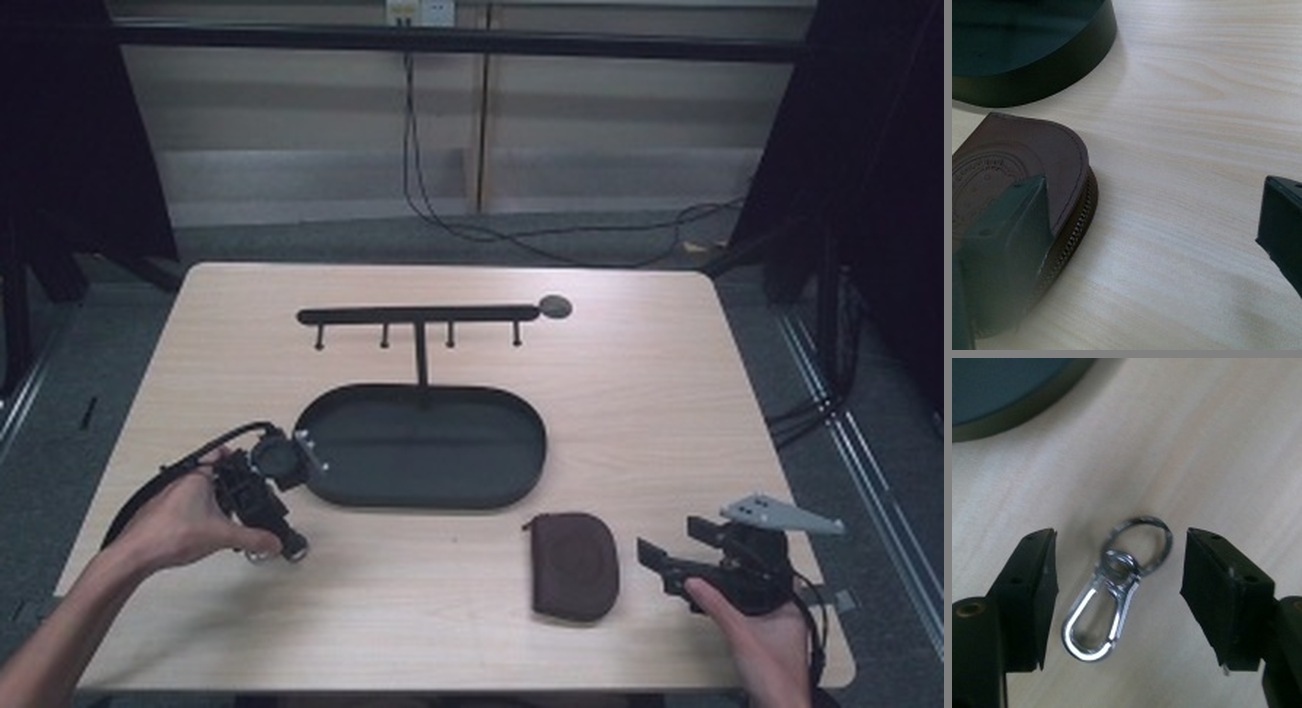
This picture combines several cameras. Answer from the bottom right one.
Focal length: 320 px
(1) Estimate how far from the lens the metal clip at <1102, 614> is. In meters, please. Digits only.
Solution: 0.137
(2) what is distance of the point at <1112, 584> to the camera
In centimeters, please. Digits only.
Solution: 13.5
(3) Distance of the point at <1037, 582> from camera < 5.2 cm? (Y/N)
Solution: N
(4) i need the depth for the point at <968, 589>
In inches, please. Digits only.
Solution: 4.9
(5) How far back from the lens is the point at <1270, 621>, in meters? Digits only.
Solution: 0.074
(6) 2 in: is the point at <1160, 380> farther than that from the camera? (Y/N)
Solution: Y
